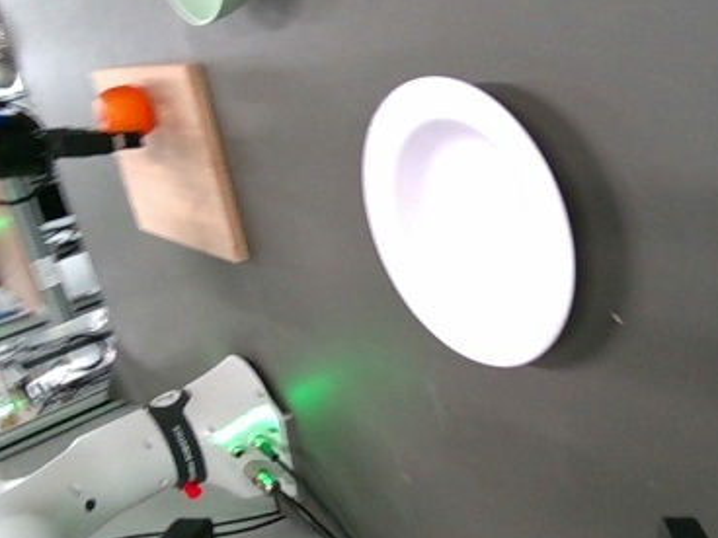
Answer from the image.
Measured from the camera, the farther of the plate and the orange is the orange.
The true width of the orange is 7 centimeters.
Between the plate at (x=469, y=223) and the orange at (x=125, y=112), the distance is 56 centimeters.
